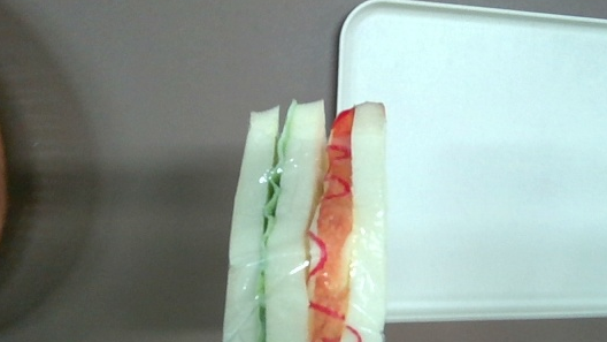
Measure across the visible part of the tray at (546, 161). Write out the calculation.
Physical span ≈ 27.3 cm
Opposite edges: (532, 13), (532, 318)
Span in the image = 318 - 13 = 305 px
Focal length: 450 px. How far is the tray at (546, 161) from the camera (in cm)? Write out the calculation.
Depth = focal length * physical span / span in the image = 450 * 27.3 / 305 = 40.3 cm
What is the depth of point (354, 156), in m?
0.161
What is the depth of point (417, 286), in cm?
39.4
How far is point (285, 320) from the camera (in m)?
0.135
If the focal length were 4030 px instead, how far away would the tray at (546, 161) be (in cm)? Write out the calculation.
Depth = focal length * physical span / span in the image = 4030 * 27.3 / 305 = 360.7 cm
